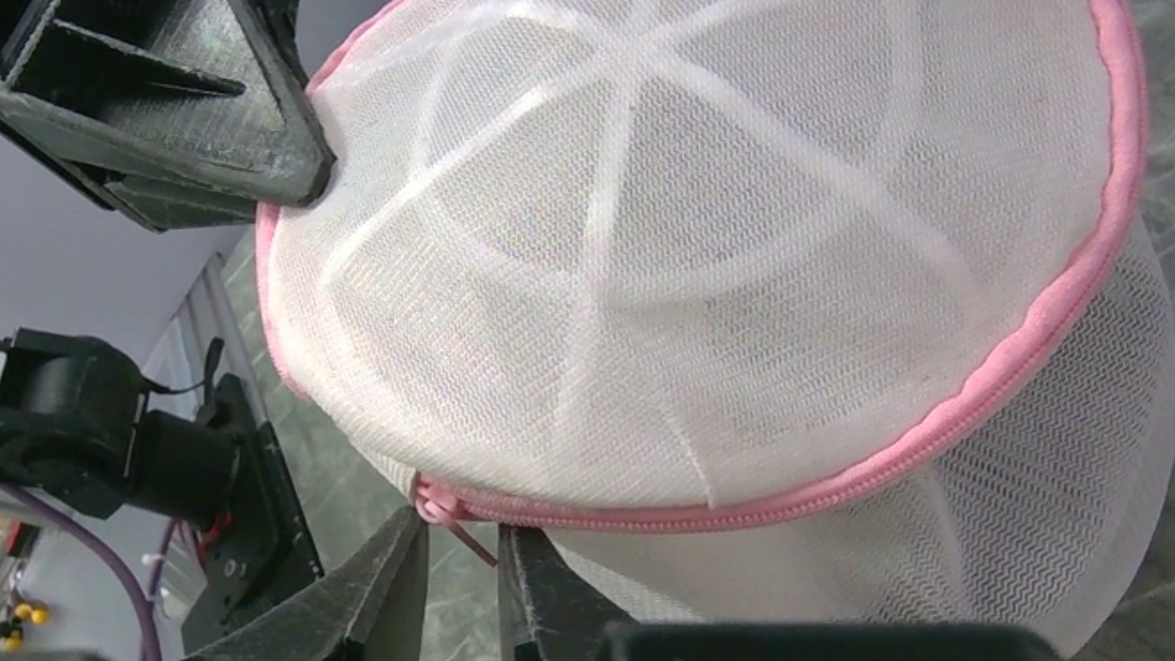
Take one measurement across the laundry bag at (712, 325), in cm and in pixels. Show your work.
Physical size ≈ 19.1 cm
Edge pixels: (265, 325), (1170, 325)
Apparent size = 1170 − 265 = 905 px
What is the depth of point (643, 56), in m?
0.131
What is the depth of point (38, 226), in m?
0.649
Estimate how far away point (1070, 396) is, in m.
0.153
